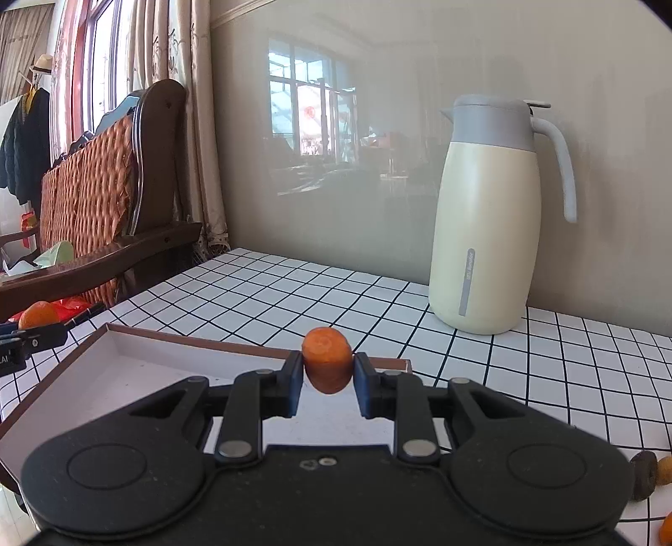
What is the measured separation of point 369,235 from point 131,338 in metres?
0.399

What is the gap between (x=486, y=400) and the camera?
0.076 meters

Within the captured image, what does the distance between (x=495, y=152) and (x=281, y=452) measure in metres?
0.323

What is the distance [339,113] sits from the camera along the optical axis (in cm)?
47.3

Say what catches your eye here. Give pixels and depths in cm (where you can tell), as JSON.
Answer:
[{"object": "glossy grey-beige wall", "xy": [378, 126], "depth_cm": 44.9}, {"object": "cylindrical carrot chunk", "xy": [326, 360], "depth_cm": 12.7}, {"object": "hat", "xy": [42, 63]}]

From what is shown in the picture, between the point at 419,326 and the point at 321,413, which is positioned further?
the point at 419,326

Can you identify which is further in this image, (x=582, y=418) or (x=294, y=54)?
(x=294, y=54)

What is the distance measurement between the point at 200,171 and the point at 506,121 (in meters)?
0.604

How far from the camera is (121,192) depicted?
54.9 cm

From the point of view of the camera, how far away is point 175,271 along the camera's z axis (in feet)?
2.084

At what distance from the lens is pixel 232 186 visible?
66.0 cm

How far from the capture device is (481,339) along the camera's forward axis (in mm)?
335

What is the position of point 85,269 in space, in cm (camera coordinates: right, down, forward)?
(-41.7, -2.8, 42.1)

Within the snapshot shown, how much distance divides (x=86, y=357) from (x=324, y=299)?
0.321m

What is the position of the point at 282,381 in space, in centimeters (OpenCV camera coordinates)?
(-1.5, 3.2, 10.1)

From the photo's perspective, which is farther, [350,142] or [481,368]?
[350,142]

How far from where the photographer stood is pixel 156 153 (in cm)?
54.7

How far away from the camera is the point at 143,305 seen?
43.4cm
